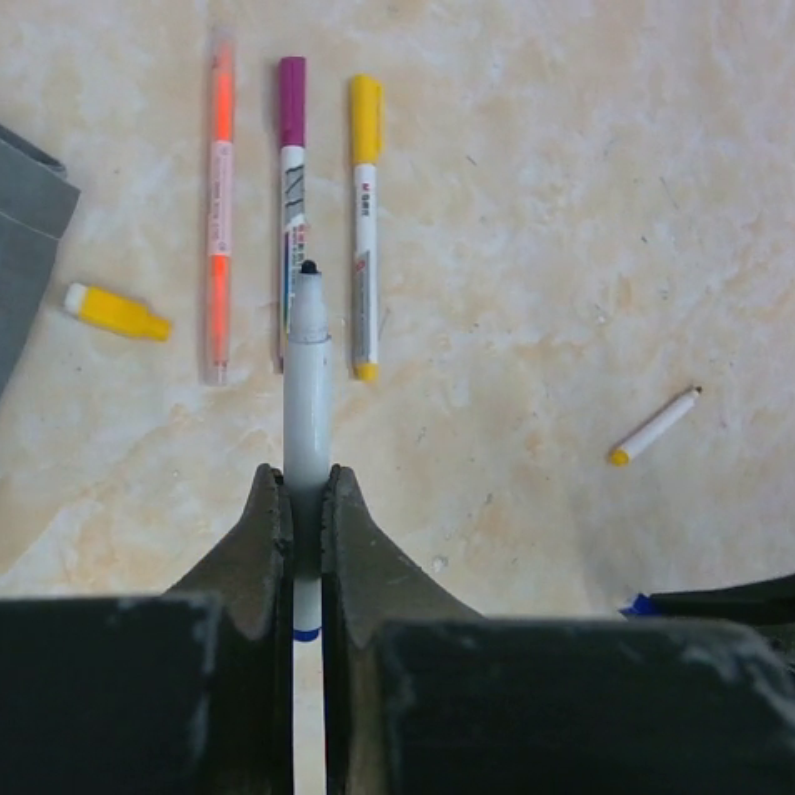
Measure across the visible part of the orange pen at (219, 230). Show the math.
Real span ≈ 15.2 cm
Endpoints: (216, 384), (223, 34)
Apparent span = √((223 - 216)² + (384 - 34)²) = 350 px
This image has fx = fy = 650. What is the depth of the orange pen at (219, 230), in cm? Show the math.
Distance from the camera = focal length × real span / apparent span = 650 × 15.2 / 350 = 28.2 cm
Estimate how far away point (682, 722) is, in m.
0.031
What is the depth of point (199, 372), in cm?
27.4
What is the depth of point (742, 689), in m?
0.032
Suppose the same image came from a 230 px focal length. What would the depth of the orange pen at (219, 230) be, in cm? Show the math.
Distance from the camera = focal length × real span / apparent span = 230 × 15.2 / 350 = 10.0 cm
